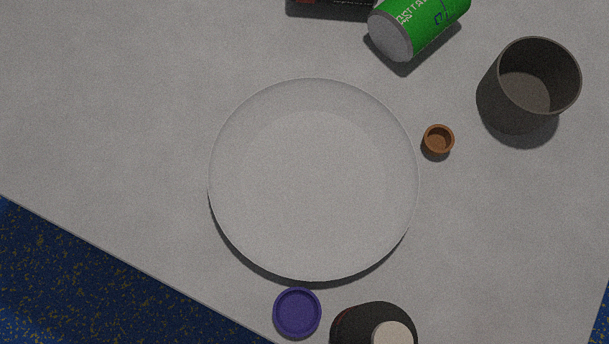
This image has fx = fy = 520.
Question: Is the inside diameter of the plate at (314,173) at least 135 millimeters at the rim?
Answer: yep

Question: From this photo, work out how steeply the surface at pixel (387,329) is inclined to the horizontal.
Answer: approximately 0°

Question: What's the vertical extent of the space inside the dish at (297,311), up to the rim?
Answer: approximately 10 millimeters

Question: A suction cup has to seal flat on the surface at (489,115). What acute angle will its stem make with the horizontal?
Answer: approximately 3°

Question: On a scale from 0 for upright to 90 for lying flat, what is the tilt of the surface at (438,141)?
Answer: approximately 90°

